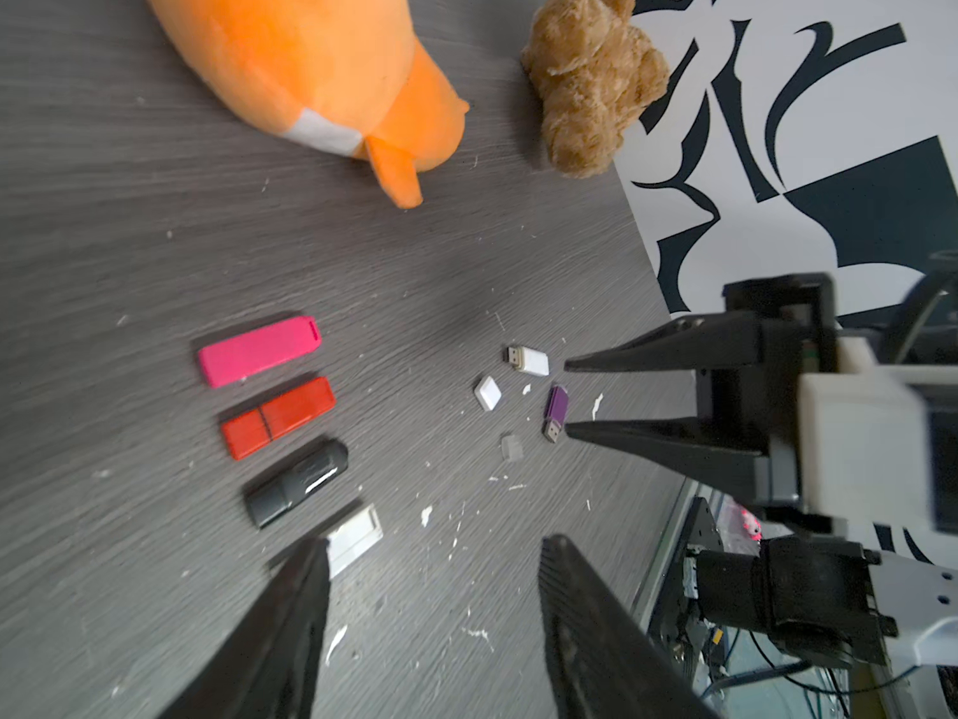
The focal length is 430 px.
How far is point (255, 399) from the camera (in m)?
0.206
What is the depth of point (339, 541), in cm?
21.0
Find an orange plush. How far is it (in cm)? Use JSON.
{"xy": [290, 29], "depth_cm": 16.9}
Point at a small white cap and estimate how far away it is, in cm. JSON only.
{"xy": [486, 391], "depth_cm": 30.8}
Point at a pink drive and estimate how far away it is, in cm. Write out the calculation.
Location: (248, 354)
Opposite edges: (202, 370), (318, 330)
Apparent span = √((318 - 202)² + (370 - 330)²) = 123 px
Real span ≈ 5.7 cm
Depth = focal length · real span / apparent span = 430 · 5.7 / 123 = 19.9 cm
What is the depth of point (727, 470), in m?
0.177
